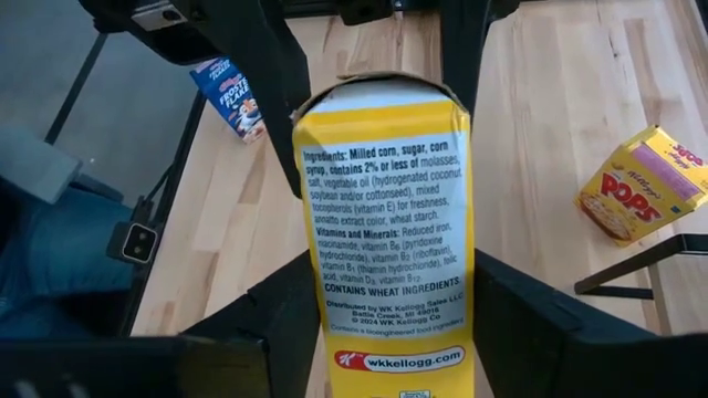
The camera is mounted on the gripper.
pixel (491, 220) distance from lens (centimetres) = 43
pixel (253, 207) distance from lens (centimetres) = 49
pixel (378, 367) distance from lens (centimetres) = 9
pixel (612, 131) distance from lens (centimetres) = 45
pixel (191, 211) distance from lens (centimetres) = 50
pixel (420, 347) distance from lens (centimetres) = 9
